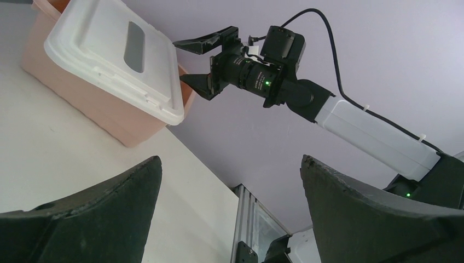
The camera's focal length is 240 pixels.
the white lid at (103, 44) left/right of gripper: Left
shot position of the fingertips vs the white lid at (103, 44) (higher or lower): Lower
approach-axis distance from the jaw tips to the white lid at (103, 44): 9.5 inches
